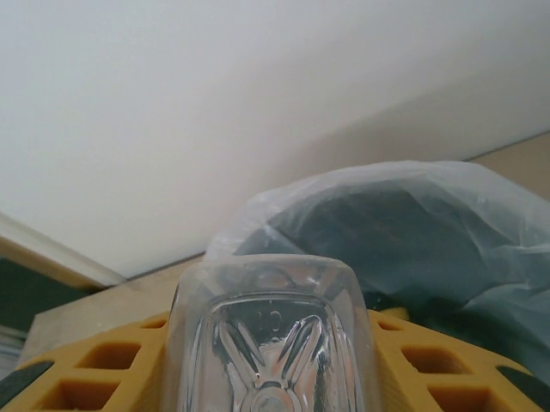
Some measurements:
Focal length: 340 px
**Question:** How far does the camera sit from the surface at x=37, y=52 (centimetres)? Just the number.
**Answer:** 36.2

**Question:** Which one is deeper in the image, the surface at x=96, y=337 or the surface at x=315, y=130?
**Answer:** surface at x=315, y=130

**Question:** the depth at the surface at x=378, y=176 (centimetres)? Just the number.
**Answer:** 22.6

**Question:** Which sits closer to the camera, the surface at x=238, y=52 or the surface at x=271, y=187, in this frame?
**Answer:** surface at x=238, y=52

